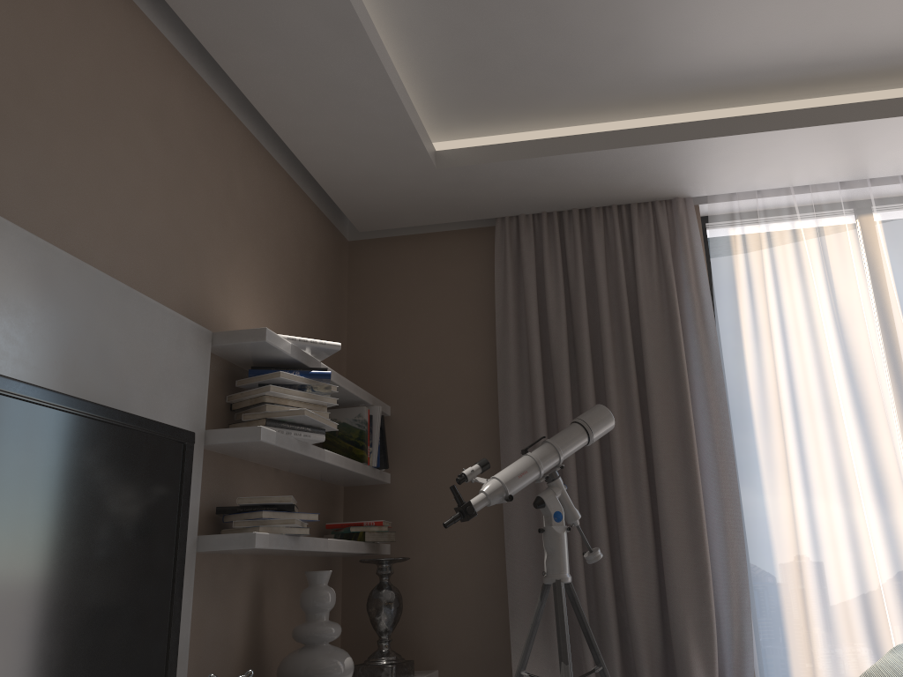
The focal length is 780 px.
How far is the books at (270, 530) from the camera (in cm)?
258.6
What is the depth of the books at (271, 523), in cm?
260.9
